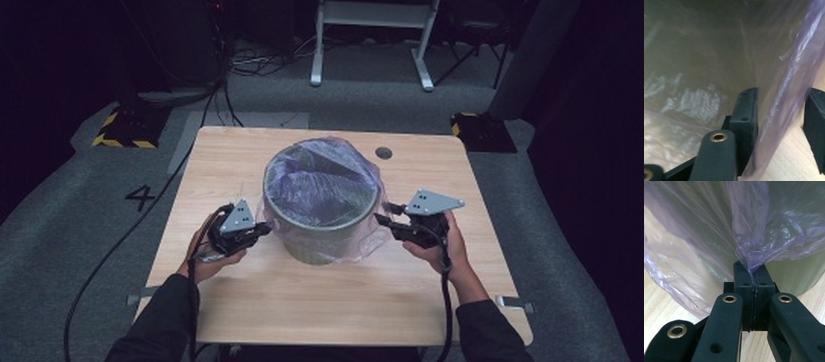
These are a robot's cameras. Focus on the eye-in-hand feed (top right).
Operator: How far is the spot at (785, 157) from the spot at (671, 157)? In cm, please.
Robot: Somewhere around 12.7 centimeters.
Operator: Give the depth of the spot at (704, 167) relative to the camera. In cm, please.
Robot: About 5.5 centimeters.
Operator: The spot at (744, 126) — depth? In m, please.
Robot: About 0.072 meters.
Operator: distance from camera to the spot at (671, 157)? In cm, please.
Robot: Approximately 22.8 centimeters.
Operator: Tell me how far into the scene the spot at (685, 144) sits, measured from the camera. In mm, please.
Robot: 237 millimeters from the camera.
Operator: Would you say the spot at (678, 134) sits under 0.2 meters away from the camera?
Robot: no
